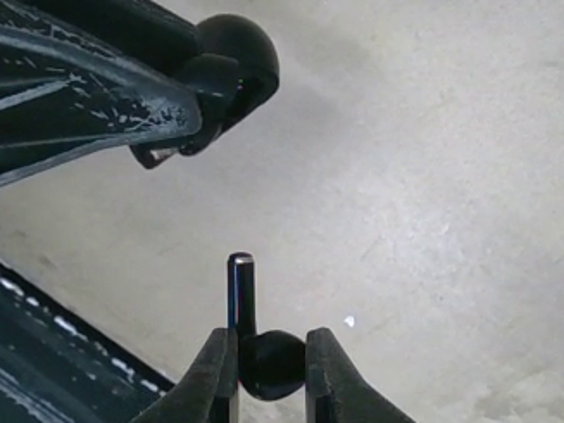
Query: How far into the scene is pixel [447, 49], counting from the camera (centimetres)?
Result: 26.7 centimetres
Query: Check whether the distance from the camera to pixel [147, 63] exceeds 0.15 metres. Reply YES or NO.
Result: YES
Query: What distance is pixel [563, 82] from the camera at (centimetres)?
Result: 26.0 centimetres
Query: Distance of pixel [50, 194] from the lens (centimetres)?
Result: 33.9 centimetres
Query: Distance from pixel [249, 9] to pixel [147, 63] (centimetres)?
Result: 10.0 centimetres
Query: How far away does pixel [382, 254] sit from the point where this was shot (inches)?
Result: 12.0 inches
